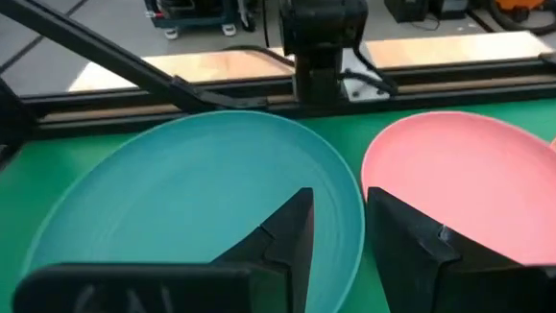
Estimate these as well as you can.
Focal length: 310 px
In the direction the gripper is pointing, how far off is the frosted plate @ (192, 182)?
Estimated 16.9 centimetres.
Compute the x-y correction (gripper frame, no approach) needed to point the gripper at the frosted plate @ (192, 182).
Move the gripper 12.1 centimetres to the left and 8.1 centimetres down.
